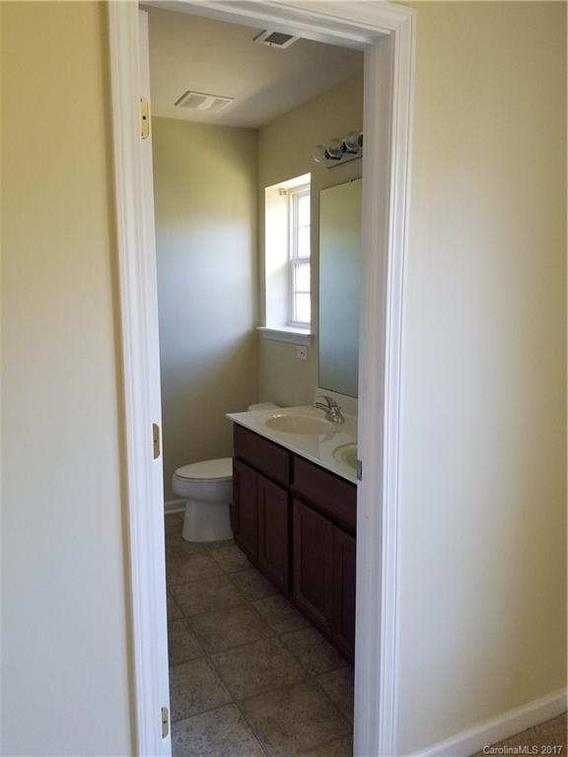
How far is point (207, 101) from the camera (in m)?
3.157
